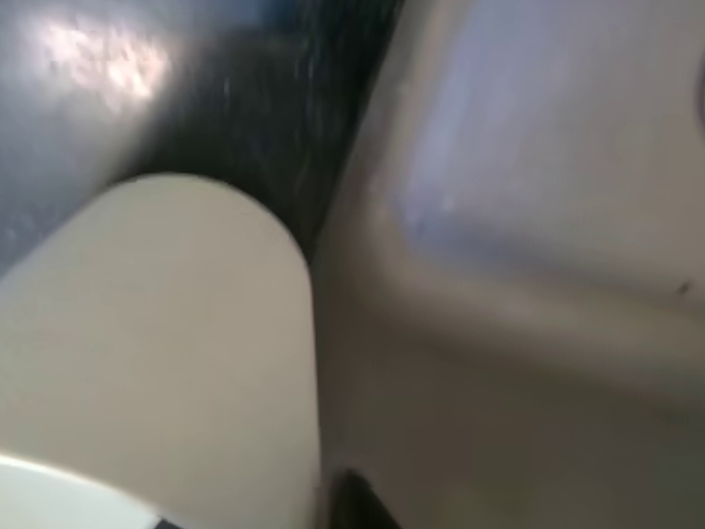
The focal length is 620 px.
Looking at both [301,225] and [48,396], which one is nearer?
[48,396]

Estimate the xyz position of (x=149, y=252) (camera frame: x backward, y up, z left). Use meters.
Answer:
(-0.101, 0.002, 0.034)

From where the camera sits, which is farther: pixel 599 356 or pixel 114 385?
pixel 599 356

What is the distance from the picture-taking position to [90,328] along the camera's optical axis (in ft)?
0.263

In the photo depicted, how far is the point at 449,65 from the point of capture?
29.4 cm

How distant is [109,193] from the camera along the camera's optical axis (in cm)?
12.8

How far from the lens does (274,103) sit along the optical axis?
12.4cm

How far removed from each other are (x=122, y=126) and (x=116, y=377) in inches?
2.83

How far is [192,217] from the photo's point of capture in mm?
115

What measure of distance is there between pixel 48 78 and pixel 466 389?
0.275m

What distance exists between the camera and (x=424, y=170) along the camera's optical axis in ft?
1.062

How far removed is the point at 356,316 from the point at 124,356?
26.8 centimetres

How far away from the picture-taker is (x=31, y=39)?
0.388 feet

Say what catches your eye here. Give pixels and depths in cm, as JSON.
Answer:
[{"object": "white cup", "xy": [92, 423], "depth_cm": 6.7}]

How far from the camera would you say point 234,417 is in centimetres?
8.3

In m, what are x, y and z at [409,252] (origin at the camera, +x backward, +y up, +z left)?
(-0.348, 0.007, -0.030)

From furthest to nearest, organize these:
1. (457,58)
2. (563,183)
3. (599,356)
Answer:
1. (599,356)
2. (563,183)
3. (457,58)

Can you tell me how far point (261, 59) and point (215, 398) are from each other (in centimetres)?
6.9
